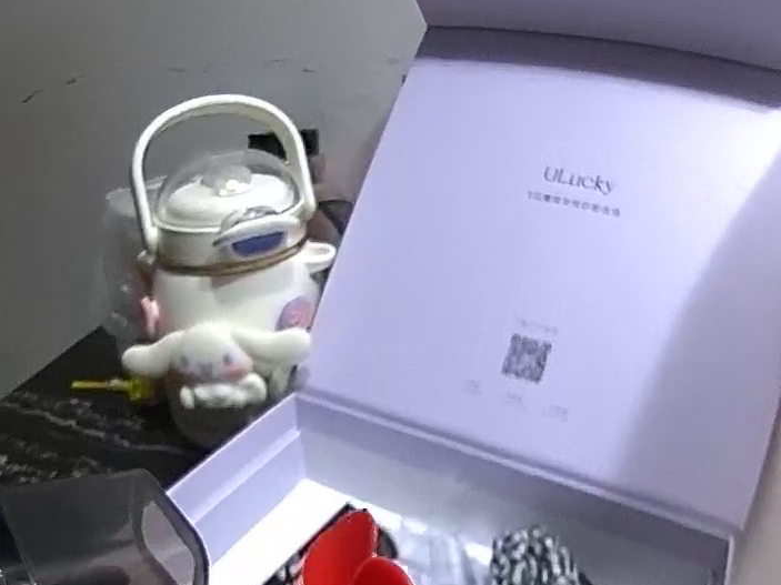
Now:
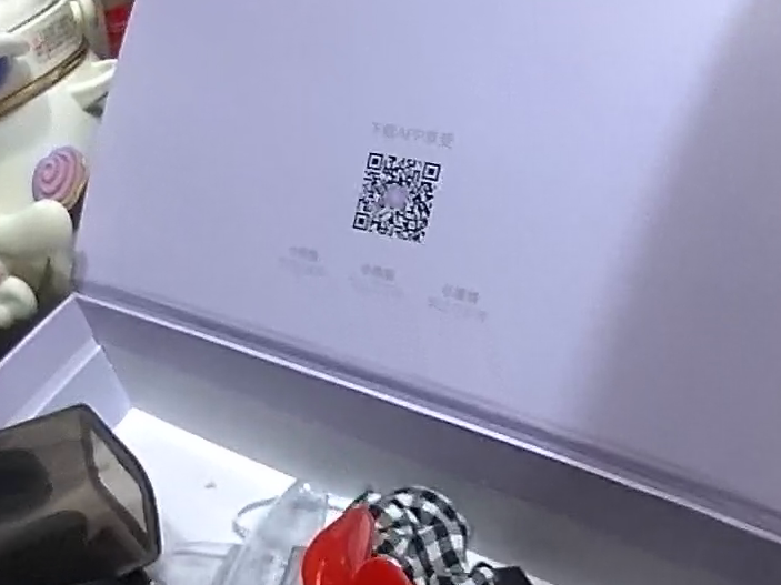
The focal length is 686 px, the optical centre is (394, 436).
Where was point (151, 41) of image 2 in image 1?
[367, 241]
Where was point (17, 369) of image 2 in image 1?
[247, 440]
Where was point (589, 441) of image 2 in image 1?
[620, 486]
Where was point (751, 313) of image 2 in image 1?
[701, 419]
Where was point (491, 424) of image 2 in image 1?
[569, 478]
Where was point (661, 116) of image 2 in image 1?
[661, 324]
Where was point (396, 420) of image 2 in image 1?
[513, 478]
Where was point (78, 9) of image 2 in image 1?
[309, 204]
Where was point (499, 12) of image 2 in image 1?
[584, 265]
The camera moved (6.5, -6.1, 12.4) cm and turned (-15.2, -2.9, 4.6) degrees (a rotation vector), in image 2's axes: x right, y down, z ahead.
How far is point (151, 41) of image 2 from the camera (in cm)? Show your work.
In image 1: (367, 241)
Lens distortion: too large to triangulate
Depth ~ 17.5 cm
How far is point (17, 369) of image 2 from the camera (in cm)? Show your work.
In image 1: (247, 440)
Lens distortion: too large to triangulate
Depth ~ 19.2 cm
